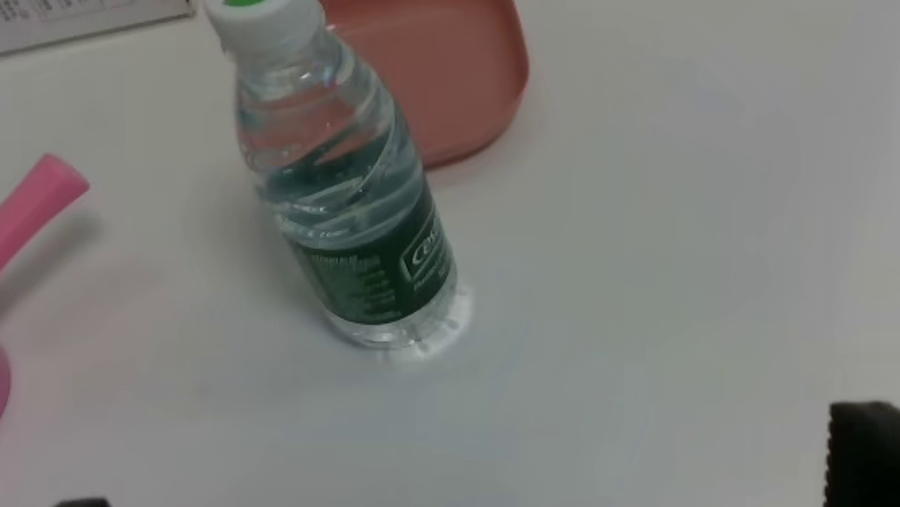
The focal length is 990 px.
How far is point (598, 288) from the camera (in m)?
0.382
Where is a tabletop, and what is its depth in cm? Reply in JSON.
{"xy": [735, 197], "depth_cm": 39.9}
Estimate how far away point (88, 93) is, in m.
0.506
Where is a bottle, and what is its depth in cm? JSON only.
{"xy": [338, 182], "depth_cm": 30.2}
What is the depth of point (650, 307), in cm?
37.3
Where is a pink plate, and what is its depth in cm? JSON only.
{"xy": [441, 52], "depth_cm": 48.1}
